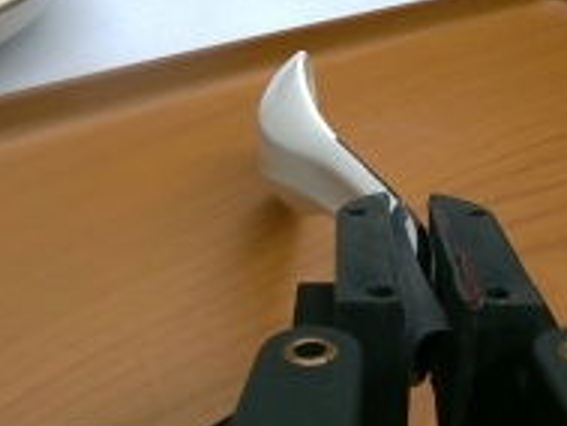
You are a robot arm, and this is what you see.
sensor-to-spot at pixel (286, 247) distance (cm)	23.0
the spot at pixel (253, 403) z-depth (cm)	6.5
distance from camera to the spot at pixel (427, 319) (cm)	8.8
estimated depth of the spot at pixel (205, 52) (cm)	28.8
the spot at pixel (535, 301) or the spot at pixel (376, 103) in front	spot at pixel (535, 301)
